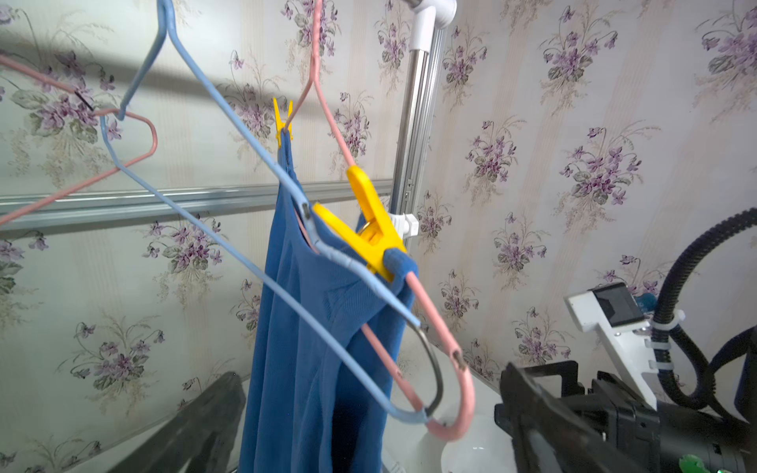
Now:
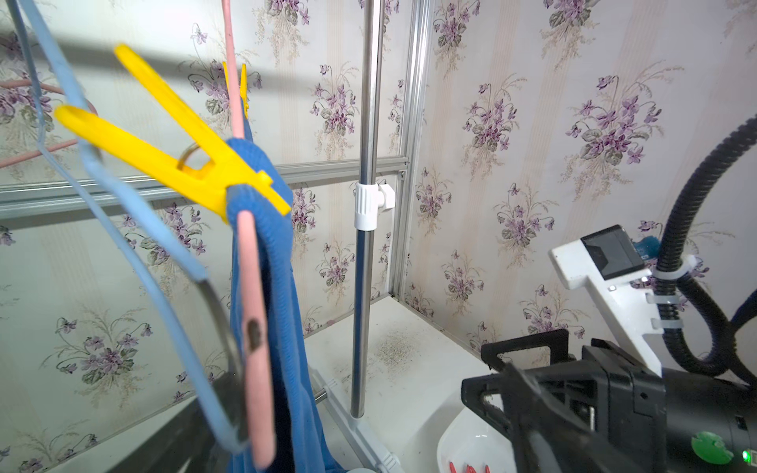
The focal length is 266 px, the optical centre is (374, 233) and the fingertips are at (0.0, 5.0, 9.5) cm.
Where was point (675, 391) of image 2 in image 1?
[668, 422]
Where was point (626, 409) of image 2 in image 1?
[630, 435]
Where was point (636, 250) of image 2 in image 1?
[637, 304]
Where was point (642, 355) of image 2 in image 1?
[641, 390]
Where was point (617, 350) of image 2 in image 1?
[620, 383]
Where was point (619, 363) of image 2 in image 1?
[623, 398]
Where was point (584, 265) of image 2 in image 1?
[595, 314]
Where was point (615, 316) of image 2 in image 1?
[619, 357]
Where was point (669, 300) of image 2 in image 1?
[663, 346]
